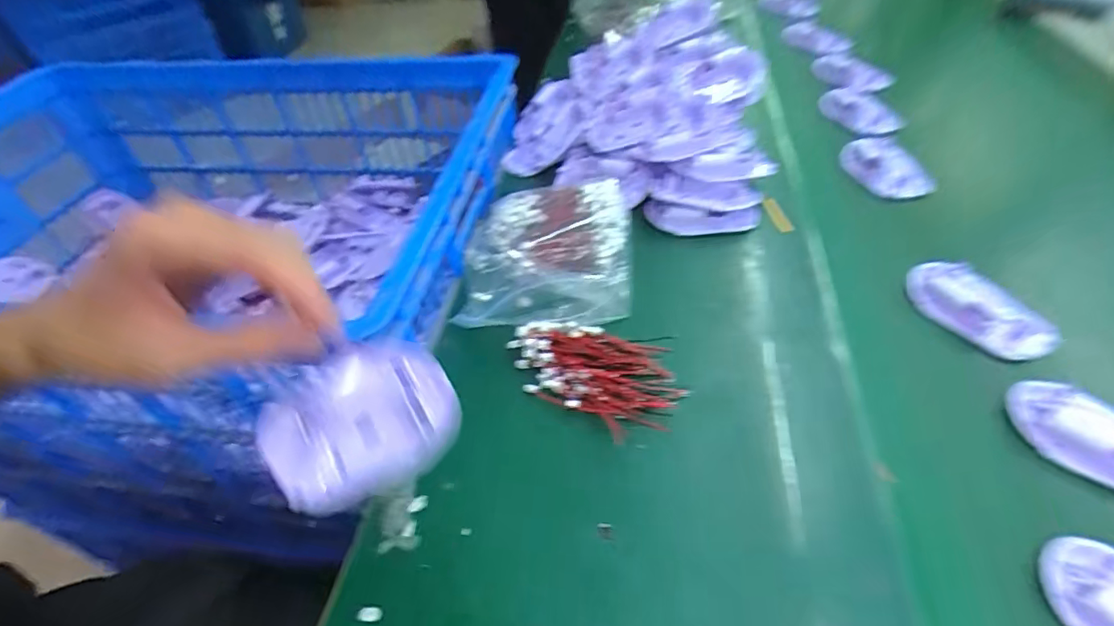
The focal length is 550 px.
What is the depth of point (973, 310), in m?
0.398
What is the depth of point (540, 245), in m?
0.452
